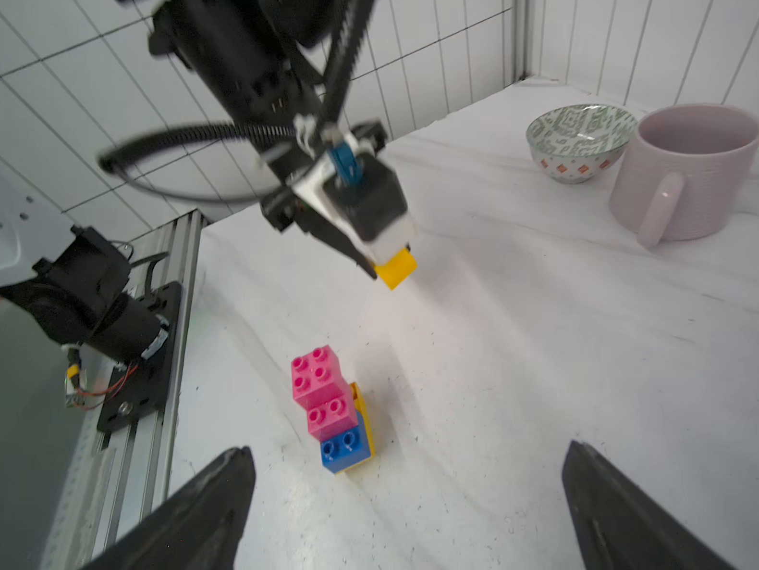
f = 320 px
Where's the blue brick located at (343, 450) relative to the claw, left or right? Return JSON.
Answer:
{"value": "left"}
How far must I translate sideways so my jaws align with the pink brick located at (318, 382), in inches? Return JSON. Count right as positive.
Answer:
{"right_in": -2.6}
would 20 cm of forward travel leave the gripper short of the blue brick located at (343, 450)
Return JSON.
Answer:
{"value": false}
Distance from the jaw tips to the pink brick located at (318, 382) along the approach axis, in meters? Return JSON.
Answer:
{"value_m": 0.117}
